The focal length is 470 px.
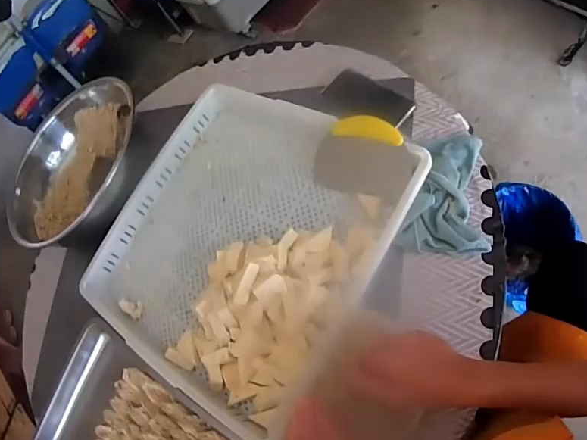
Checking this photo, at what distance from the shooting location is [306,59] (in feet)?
2.76

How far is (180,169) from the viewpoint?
2.766 ft

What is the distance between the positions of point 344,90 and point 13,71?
1.85 meters

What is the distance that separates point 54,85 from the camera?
195.8cm

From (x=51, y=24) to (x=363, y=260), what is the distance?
205.4 cm

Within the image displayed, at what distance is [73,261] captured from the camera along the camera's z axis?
3.106 ft

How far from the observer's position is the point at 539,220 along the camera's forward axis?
99.2 cm

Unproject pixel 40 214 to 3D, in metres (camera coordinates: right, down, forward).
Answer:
(-0.549, 0.003, 0.899)

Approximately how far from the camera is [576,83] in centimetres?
132.5

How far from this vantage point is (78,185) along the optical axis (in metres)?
0.96

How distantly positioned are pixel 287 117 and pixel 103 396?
591 mm

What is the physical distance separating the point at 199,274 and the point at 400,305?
32.6 centimetres

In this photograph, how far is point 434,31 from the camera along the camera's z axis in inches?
67.89

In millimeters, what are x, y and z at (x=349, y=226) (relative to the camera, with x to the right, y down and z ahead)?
(79, 9, 655)

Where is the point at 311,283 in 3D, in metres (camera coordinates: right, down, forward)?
(0.022, 0.084, 0.618)

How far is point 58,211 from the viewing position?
3.027 feet
